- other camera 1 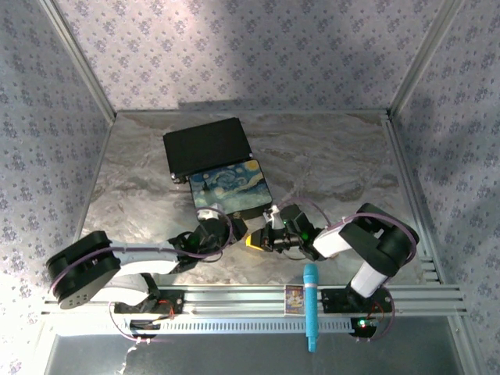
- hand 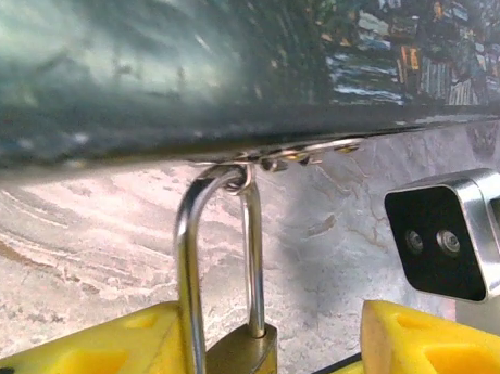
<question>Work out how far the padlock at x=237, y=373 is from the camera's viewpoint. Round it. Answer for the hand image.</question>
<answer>0.10 metres</answer>
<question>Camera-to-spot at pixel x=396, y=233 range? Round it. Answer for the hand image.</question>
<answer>0.15 metres</answer>
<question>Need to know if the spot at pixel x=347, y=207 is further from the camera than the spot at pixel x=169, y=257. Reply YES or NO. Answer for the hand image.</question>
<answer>YES</answer>
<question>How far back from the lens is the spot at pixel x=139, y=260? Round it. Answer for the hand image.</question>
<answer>0.14 metres</answer>
